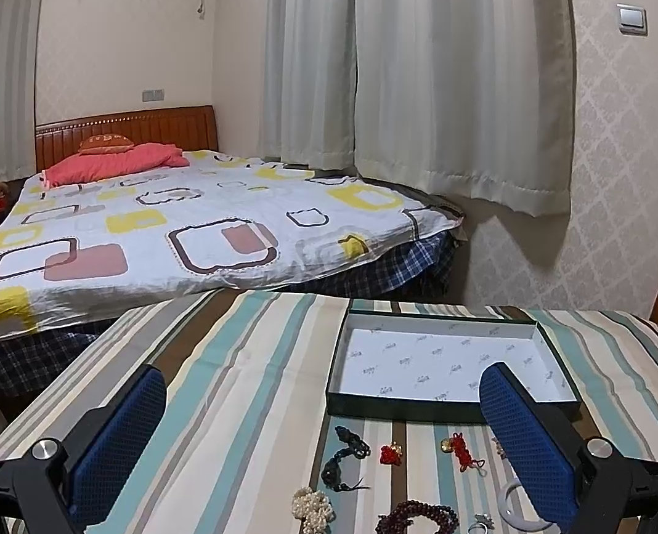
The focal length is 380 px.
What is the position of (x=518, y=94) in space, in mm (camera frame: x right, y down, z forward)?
(520, -469, 867)

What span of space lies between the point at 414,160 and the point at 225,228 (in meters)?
0.672

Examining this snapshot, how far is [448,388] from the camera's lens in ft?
1.556

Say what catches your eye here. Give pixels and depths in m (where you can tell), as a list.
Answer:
- dark cord bracelet (332, 466)
- pearl string (314, 510)
- open dark box (453, 407): 0.402 m
- dark red bead bracelet (415, 528)
- bed (175, 239): 0.867 m
- striped cloth (225, 418): 0.416 m

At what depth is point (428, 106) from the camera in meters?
1.096

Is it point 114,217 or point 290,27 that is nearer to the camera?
point 114,217

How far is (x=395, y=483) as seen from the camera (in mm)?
335

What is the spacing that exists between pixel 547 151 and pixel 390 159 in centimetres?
59.9

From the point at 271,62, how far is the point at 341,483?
1.892 meters

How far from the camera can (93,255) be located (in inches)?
28.92

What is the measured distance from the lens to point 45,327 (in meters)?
0.561

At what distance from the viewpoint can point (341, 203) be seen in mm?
1207

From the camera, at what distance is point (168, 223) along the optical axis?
0.981 m

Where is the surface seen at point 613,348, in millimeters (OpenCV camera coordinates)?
(505, 147, 523)

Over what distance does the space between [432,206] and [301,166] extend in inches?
29.72

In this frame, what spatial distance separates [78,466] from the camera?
62 millimetres

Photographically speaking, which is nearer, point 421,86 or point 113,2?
point 421,86

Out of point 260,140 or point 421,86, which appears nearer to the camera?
point 421,86
